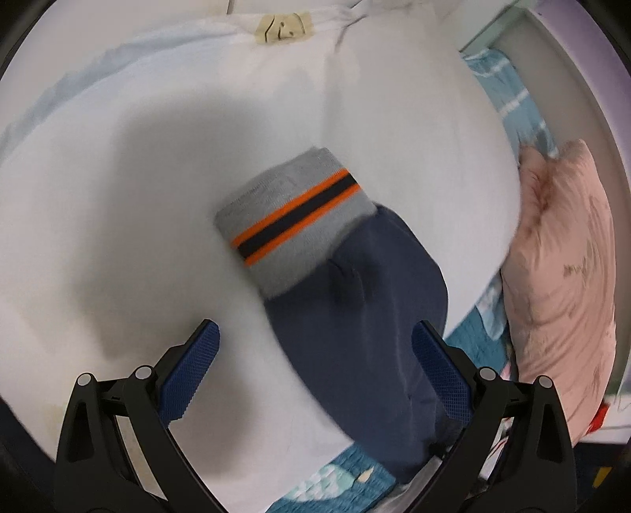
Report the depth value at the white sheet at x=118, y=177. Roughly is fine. 8 centimetres
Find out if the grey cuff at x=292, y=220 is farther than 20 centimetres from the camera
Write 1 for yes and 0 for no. 0
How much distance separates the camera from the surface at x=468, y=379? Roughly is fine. 6 centimetres
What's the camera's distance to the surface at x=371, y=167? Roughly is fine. 14 centimetres
